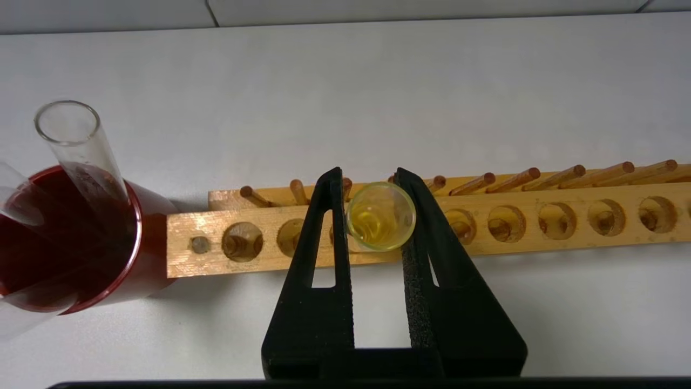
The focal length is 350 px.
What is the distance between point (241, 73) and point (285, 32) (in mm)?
58

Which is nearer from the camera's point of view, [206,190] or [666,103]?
[206,190]

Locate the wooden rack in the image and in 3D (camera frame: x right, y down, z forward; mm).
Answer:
(540, 221), at (117, 18, 205)

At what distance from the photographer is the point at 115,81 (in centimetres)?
30.9

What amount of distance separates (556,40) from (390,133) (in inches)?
7.53

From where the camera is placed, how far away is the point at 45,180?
0.643 ft

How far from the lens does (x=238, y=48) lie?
0.319 metres

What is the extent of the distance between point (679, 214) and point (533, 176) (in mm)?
81

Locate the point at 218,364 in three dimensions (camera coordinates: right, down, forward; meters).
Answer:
(-0.092, 0.129, 0.259)

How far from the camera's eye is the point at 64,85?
1.006 ft

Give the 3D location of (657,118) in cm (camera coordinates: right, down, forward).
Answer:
(28.8, -6.7, 31.5)

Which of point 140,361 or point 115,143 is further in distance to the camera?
point 115,143

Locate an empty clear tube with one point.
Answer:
(81, 151)

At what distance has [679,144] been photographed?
0.310 metres

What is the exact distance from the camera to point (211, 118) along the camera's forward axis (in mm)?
303

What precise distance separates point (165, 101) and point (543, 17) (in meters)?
0.365

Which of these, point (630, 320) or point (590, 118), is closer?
point (630, 320)

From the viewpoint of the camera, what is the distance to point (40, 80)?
307 millimetres

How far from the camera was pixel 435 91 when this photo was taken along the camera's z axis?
1.031ft

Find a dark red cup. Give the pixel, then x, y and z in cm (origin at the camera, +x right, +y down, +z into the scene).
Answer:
(135, 259), at (-11.1, 3.6, 18.6)
